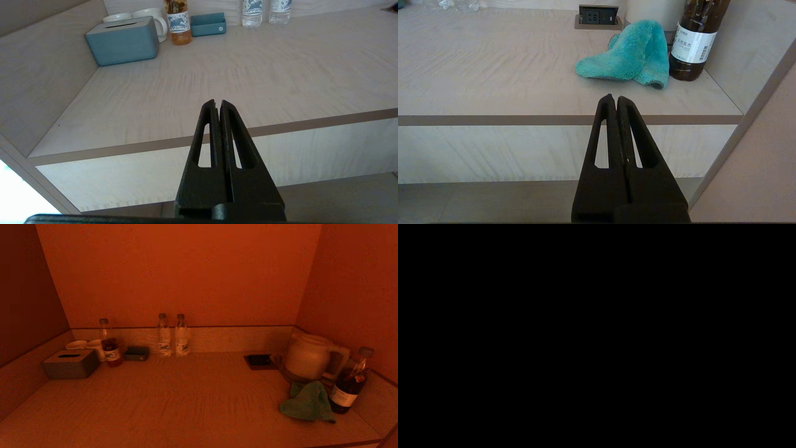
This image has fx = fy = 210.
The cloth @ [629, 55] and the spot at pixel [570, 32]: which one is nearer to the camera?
It's the cloth @ [629, 55].
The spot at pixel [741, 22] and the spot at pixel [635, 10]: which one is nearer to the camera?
It's the spot at pixel [741, 22].
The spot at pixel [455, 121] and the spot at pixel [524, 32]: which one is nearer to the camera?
It's the spot at pixel [455, 121].
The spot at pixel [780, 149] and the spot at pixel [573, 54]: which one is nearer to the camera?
It's the spot at pixel [780, 149].
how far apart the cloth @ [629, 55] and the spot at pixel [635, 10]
Estimated: 166 mm.
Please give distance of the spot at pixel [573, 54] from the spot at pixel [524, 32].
Roughly 179 mm in a straight line.
